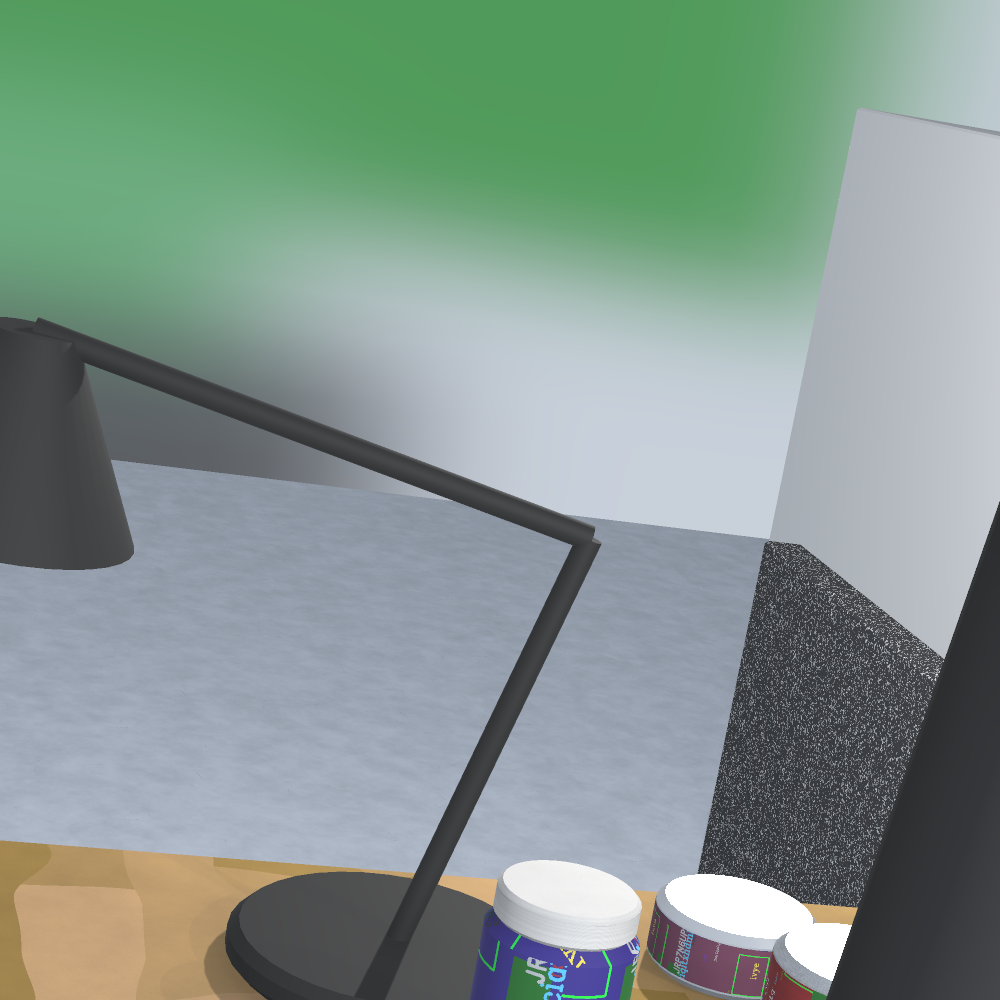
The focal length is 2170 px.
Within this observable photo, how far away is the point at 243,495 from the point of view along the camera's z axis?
524.1cm

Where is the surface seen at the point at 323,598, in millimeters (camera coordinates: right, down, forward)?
(-365, 203, 4476)

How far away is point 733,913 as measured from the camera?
1101mm

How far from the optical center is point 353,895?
42.69 inches

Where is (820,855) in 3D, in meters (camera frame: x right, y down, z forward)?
(0.355, 0.394, 2.401)

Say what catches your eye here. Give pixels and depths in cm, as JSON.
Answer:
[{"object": "can", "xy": [720, 933], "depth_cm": 107.6}]

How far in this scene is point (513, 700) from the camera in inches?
40.05

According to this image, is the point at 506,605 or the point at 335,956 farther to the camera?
the point at 506,605

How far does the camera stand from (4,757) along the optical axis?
331.0cm

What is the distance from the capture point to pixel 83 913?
3.454ft

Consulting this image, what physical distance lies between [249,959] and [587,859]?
2.347 metres

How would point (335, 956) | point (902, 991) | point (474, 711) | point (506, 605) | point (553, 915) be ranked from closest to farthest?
point (902, 991)
point (553, 915)
point (335, 956)
point (474, 711)
point (506, 605)

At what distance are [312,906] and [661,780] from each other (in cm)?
270.5

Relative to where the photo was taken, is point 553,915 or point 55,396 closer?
point 553,915

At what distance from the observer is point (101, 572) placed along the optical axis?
438.3 cm

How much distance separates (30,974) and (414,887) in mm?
183

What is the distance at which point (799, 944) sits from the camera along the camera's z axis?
883 millimetres

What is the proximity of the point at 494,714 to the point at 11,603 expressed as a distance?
3191 mm
